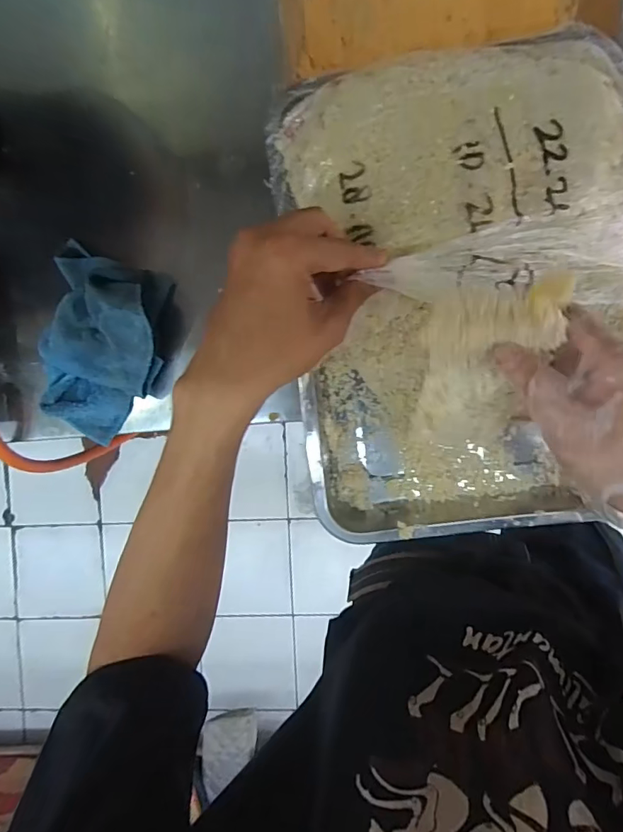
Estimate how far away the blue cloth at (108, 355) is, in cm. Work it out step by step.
Edges: (102, 256), (102, 445)
Actual size: about 23.3 cm
Apparent size = 445 - 256 = 189 px
Focal length: about 470 px
Depth = focal length * actual size / apparent size = 470 * 23.3 / 189 = 57.9 cm
